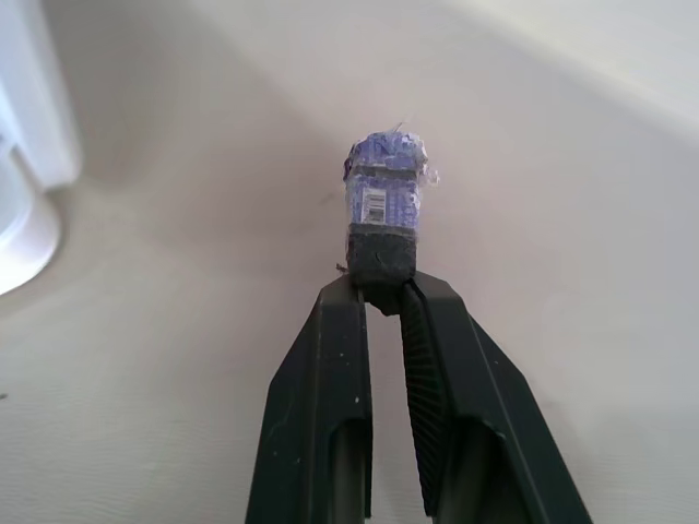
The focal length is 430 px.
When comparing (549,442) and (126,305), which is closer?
(549,442)

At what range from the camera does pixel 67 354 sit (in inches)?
4.45

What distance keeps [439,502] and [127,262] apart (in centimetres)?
10.7

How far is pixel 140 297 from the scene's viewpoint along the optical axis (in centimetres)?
12.2

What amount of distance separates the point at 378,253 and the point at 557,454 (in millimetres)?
50

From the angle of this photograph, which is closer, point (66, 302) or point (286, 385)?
point (286, 385)

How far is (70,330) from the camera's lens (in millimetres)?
116

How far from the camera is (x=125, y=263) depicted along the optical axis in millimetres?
128

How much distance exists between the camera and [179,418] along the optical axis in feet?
0.332

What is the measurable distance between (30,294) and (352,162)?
98mm

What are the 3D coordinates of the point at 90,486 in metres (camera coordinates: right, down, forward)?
(-0.058, 0.051, 0.097)

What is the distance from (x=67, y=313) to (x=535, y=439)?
0.394ft

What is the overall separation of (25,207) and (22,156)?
0.020 m

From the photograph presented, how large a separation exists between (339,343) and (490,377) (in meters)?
0.023

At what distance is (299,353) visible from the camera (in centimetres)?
7.0

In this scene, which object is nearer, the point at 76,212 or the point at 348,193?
the point at 348,193

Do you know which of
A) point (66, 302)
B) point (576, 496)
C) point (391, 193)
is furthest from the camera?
point (66, 302)

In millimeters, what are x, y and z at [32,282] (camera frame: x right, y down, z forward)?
(-89, 6, 121)

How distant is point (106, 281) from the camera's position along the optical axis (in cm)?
12.5

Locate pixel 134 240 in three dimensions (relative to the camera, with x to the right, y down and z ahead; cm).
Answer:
(-6.5, -0.7, 13.2)

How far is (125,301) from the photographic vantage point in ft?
0.398

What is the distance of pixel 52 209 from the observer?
133mm

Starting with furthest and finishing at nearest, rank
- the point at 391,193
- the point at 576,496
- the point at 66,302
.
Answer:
the point at 66,302 > the point at 391,193 > the point at 576,496
